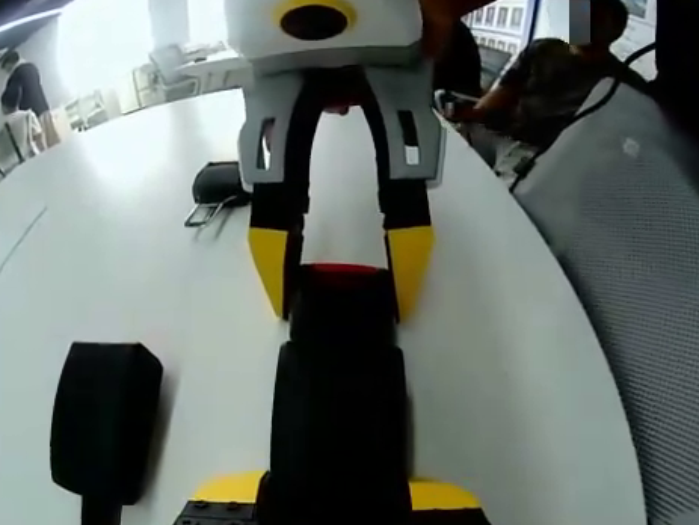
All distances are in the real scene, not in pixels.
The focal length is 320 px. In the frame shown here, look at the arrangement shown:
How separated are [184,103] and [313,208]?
0.541m

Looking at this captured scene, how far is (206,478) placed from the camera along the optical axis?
3.92 inches

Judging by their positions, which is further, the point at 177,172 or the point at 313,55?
the point at 177,172

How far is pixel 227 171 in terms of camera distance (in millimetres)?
239

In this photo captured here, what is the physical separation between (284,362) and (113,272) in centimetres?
16.1

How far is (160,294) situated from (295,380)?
117 millimetres

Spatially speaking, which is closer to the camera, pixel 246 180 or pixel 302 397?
pixel 302 397

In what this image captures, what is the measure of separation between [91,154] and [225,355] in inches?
20.21

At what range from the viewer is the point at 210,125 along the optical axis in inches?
15.93

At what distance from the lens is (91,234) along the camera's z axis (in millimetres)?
221

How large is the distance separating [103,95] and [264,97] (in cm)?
431.1

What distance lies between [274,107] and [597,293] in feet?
0.812

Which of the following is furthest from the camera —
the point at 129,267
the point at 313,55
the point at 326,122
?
the point at 326,122

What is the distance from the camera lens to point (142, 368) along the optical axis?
0.381 ft

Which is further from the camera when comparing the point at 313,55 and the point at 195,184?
the point at 195,184

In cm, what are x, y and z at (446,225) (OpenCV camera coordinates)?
(7.3, -3.0, 23.4)

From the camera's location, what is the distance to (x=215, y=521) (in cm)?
5.5

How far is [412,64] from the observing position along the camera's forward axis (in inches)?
5.23

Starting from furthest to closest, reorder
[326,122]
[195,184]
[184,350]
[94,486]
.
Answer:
[326,122] > [195,184] > [184,350] > [94,486]

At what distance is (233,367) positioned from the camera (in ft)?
0.460

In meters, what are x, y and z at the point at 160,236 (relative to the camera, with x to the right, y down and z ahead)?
(-0.142, -0.026, 0.214)

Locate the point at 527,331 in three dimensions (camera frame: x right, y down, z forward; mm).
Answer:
(107, 36, 167)

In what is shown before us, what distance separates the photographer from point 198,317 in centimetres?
16.1
